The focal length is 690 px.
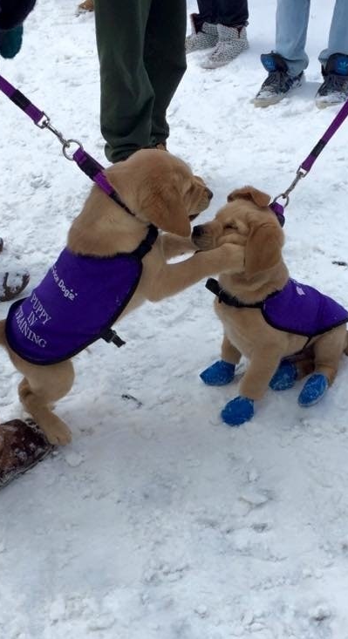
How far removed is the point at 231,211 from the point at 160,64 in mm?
1660

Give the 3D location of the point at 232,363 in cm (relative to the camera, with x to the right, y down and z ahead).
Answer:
(21, 16, 251)

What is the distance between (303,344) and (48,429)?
0.90 metres

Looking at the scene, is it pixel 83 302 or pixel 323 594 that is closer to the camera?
pixel 323 594

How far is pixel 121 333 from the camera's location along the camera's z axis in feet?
9.30

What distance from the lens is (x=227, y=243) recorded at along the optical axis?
2136mm

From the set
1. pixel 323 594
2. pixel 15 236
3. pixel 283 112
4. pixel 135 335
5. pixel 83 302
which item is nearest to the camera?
pixel 323 594

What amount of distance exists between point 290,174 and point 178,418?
1.94 metres

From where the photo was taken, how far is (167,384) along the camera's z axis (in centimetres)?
256

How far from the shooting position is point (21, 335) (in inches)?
84.2

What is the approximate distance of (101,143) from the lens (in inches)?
174

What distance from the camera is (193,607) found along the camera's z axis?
1746 mm

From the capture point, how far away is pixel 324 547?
6.12ft

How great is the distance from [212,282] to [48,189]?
2047 millimetres

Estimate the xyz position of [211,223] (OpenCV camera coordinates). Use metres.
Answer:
(0.12, -0.30, 2.18)

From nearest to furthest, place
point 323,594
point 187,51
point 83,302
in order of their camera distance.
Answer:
1. point 323,594
2. point 83,302
3. point 187,51

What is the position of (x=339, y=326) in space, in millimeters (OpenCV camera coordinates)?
(574, 24, 2362)

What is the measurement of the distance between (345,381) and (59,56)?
456 cm

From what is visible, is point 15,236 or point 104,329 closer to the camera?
point 104,329

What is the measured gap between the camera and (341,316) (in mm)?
2349

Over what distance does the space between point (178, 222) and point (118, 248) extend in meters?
0.20

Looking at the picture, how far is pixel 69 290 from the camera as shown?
2.07 m

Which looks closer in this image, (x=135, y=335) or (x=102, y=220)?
(x=102, y=220)
